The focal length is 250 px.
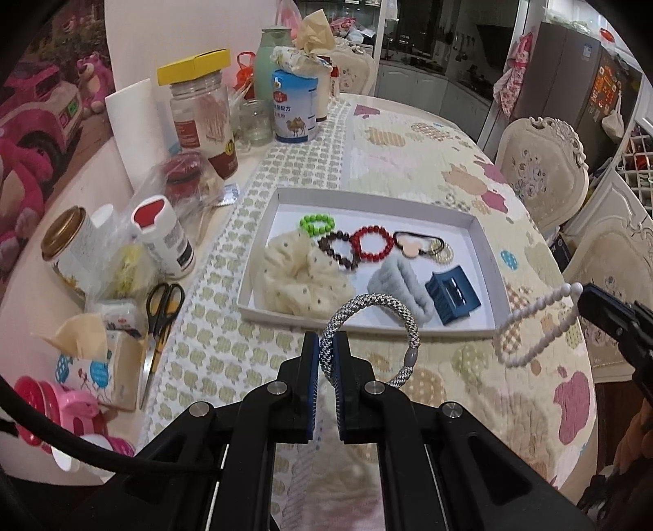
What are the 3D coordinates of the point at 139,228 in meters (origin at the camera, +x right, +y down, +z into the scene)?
(-0.207, -0.051, 0.218)

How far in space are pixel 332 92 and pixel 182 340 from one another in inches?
26.20

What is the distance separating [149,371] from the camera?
22.4 cm

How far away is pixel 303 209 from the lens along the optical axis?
1.253ft

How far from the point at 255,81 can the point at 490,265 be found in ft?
2.32

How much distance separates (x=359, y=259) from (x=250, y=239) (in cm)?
15.5

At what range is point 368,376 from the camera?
0.09 meters

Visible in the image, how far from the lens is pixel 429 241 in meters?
0.36

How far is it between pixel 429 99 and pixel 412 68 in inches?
19.45

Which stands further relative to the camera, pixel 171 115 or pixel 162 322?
pixel 171 115

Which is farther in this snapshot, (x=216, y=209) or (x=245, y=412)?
(x=216, y=209)

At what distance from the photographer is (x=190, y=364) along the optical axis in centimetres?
23.4

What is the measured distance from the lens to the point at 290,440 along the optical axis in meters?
0.07

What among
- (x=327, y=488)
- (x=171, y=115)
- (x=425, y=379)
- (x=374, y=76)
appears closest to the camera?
(x=327, y=488)

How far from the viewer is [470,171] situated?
519 mm

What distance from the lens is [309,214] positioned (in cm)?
37.6

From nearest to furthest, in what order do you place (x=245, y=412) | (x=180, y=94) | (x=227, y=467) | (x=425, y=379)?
(x=227, y=467) < (x=245, y=412) < (x=425, y=379) < (x=180, y=94)

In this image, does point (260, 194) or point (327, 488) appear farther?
point (260, 194)

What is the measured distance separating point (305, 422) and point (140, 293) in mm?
307

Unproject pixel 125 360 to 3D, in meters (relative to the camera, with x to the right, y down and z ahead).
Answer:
(-0.227, 0.097, 0.204)

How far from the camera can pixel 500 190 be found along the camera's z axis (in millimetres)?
488

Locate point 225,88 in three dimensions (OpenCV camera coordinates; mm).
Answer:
(-177, -325, 323)

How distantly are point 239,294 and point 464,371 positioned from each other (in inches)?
10.74
